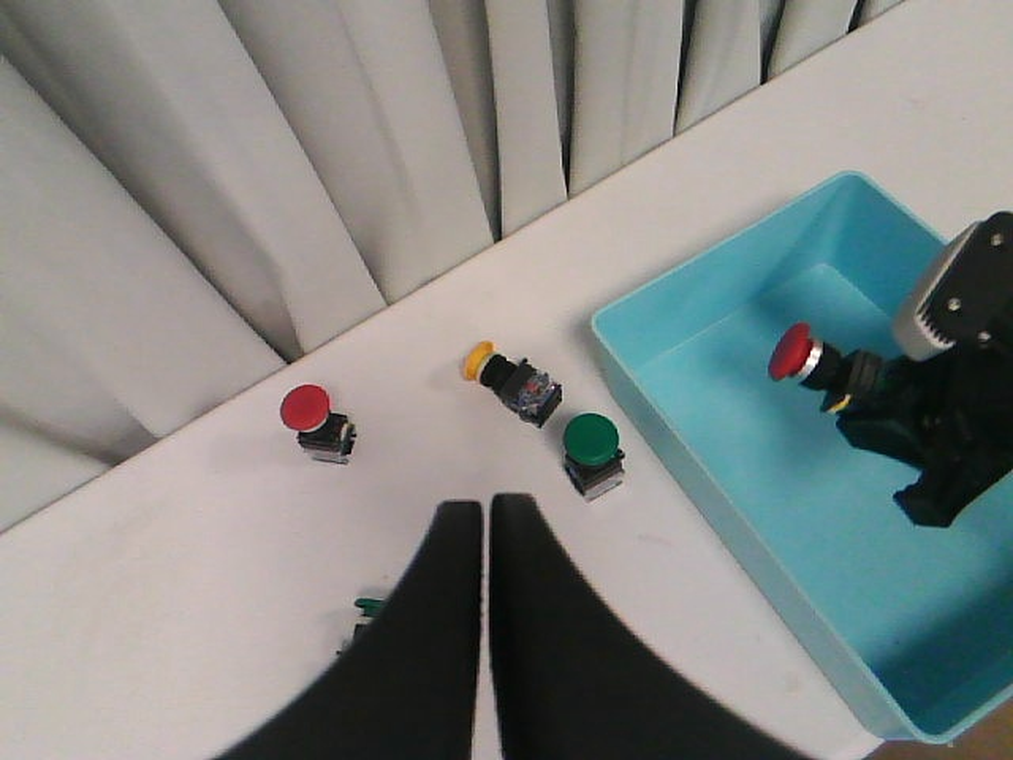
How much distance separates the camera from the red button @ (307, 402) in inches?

22.9 in.

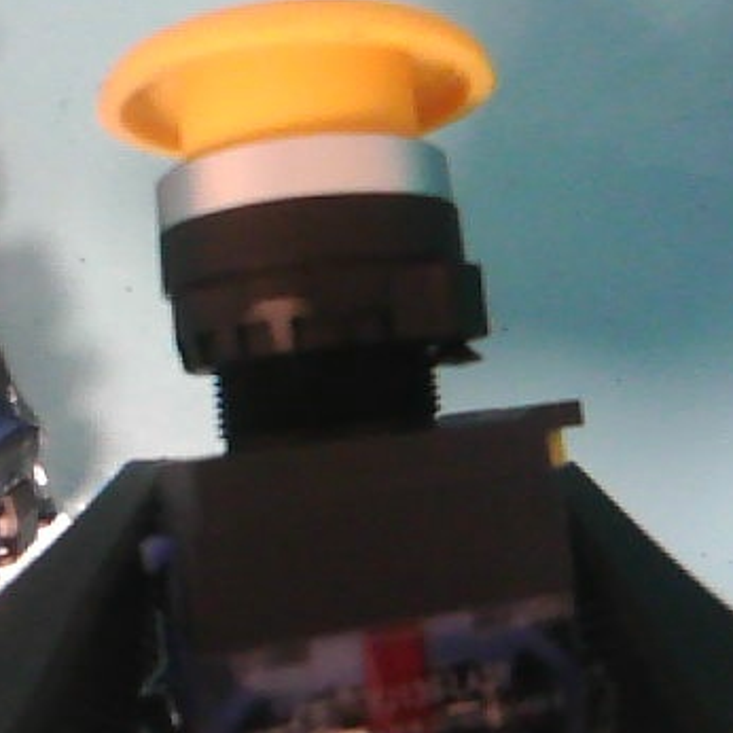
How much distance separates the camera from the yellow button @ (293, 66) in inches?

4.0 in.

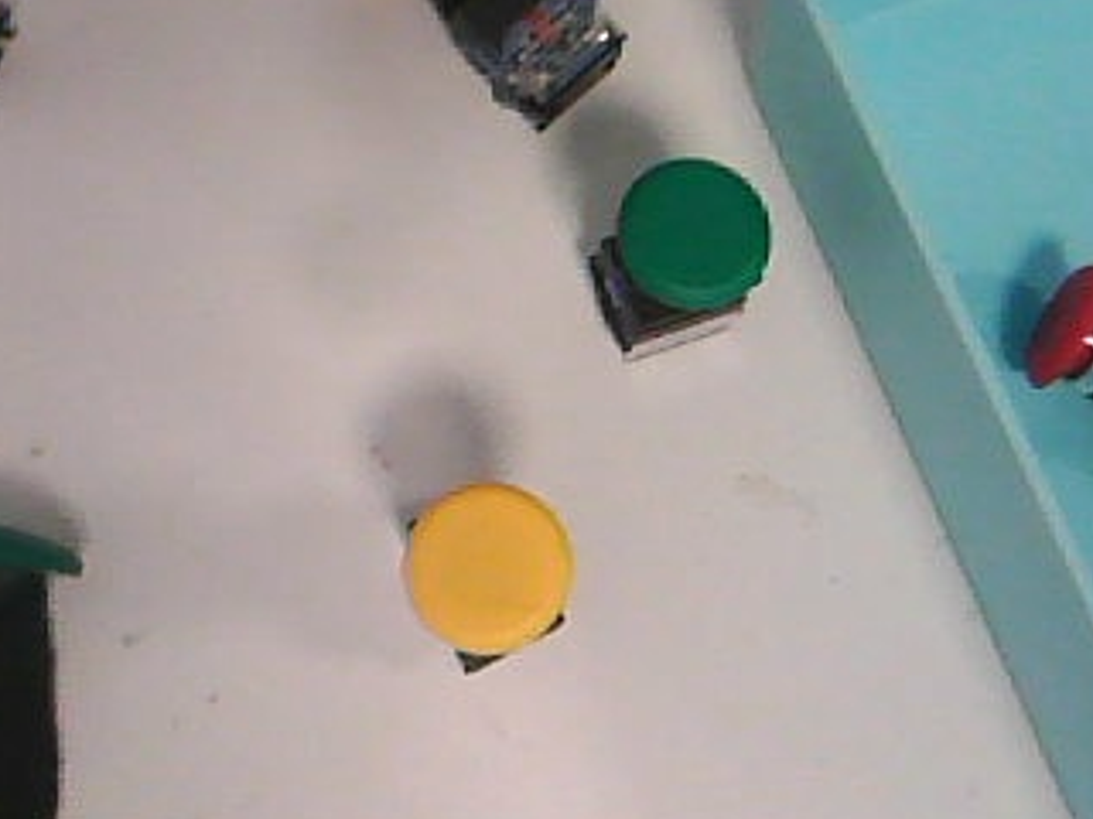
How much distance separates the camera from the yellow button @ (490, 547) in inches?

14.8 in.

